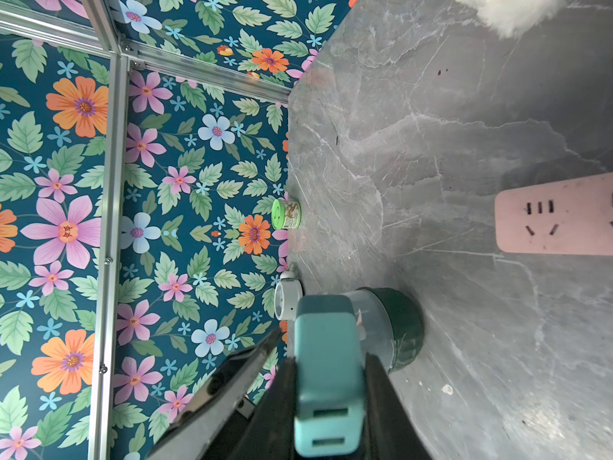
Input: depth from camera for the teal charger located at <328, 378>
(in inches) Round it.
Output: 3 in
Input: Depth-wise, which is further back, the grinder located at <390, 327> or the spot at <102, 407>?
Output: the spot at <102, 407>
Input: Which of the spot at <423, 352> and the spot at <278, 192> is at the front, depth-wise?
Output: the spot at <423, 352>
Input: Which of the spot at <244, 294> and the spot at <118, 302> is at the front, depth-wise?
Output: the spot at <118, 302>
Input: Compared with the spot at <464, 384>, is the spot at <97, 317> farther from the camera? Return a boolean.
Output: true
